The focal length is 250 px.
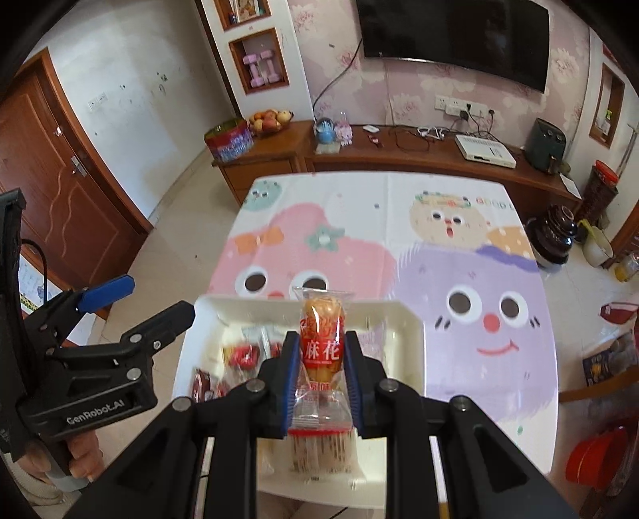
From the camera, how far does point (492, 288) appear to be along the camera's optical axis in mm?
345

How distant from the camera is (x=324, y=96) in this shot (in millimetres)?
1182

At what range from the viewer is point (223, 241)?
1.47 meters

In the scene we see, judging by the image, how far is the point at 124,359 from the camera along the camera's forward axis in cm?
8.6

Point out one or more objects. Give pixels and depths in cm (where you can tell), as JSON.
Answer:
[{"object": "clear-wrapped fried-twist snack", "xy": [322, 339]}, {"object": "white tray", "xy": [407, 319], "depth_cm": 29.8}]

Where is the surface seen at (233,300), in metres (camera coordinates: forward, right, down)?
(0.344, -0.129, 0.038)

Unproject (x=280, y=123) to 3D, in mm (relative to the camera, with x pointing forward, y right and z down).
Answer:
(1116, -215, -814)

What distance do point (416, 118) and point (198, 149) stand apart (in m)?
2.17

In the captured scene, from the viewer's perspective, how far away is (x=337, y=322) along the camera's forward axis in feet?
0.35

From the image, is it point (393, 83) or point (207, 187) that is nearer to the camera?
point (393, 83)

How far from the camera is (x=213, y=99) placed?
2.11m

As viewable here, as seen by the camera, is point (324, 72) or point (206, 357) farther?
point (324, 72)

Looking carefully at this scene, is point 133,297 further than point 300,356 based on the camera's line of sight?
Yes

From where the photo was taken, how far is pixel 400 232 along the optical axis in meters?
0.44

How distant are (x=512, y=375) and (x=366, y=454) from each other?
0.25 metres

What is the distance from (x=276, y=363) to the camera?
9.5 cm

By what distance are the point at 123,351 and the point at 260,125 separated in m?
1.33

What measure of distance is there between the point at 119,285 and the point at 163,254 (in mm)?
1707
